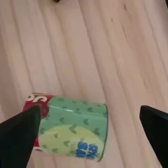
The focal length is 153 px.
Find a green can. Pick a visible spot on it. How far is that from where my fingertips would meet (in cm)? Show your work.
Where the fingertips would meet: pixel (92, 111), depth: about 10.9 cm
Green can: pixel (70, 128), depth: about 14.2 cm
Forward = object depth - fingertip depth = 14.2 - 10.9 = 3.3 cm
Right of the fingertips: about -1.7 cm
Down from the fingertips: about 2.2 cm
Distance = sqrt(forward^2 + right^2 + down^2) = sqrt(3.3^2 + (-1.7)^2 + 2.2^2) = 4.3 cm
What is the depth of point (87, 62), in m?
0.218
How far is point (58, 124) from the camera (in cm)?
14.2
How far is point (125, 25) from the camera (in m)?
0.227
